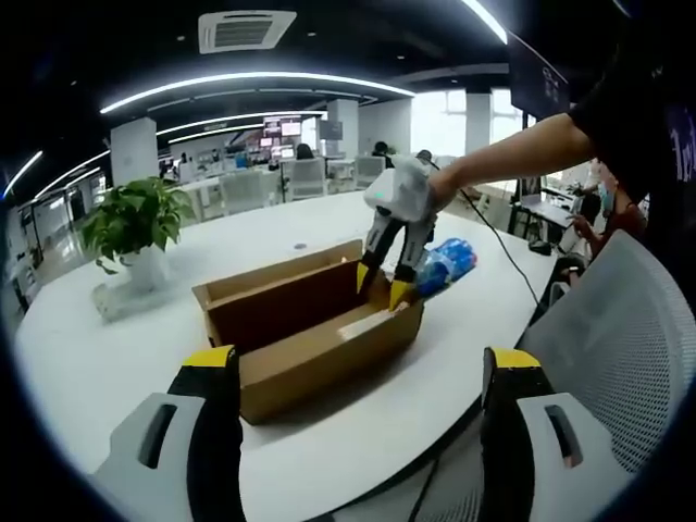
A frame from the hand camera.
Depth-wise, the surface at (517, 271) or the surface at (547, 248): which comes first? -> The surface at (517, 271).
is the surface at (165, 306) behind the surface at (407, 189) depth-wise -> Yes.
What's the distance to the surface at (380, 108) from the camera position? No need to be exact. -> 5897 mm.
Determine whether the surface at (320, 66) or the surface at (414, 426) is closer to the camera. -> The surface at (414, 426).
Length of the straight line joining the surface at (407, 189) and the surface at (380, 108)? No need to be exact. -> 7070 mm.
